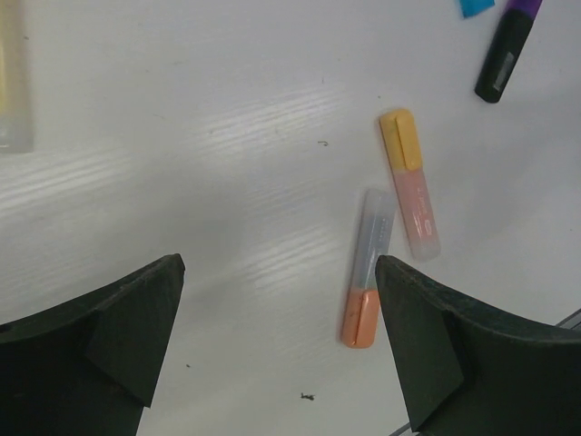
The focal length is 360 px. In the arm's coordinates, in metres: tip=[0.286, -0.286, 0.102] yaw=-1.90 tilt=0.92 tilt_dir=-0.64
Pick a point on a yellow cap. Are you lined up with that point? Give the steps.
Yellow cap: pixel (400, 138)
Spot straight below the gripper: (234, 245)
Gap right in the picture ≈ 0.117 m
Gap up in the picture ≈ 0.073 m
Picture right, in the arm's axes = (cos(yaw), sin(yaw)) = (cos(-1.90), sin(-1.90)) = (-0.323, -0.946)
Picture up, in the arm's axes = (-sin(yaw), cos(yaw)) = (0.946, -0.323)
Move = gap right × picture right + gap up × picture up = 0.117 × (-0.323, -0.946) + 0.073 × (0.946, -0.323) = (0.031, -0.134) m
Target = tip + move = (0.286, -0.286) + (0.031, -0.134) = (0.317, -0.420) m
Length of the move = √(0.031² + (-0.134)²) = 0.138 m
Lined up (within 0.02 m)? 0.138 ≥ 0.02, so no
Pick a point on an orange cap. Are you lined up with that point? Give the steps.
Orange cap: pixel (361, 318)
Spot straight below the gripper: (234, 245)
Gap right in the picture ≈ 0.089 m
Gap up in the picture ≈ -0.055 m
Picture right, in the arm's axes = (cos(yaw), sin(yaw)) = (cos(-1.90), sin(-1.90)) = (-0.323, -0.946)
Picture up, in the arm's axes = (-sin(yaw), cos(yaw)) = (0.946, -0.323)
Move = gap right × picture right + gap up × picture up = 0.089 × (-0.323, -0.946) + (-0.055) × (0.946, -0.323) = (-0.081, -0.066) m
Target = tip + move = (0.286, -0.286) + (-0.081, -0.066) = (0.205, -0.352) m
Length of the move = √((-0.081)² + (-0.066)²) = 0.104 m
Lined up (within 0.02 m)? 0.104 ≥ 0.02, so no
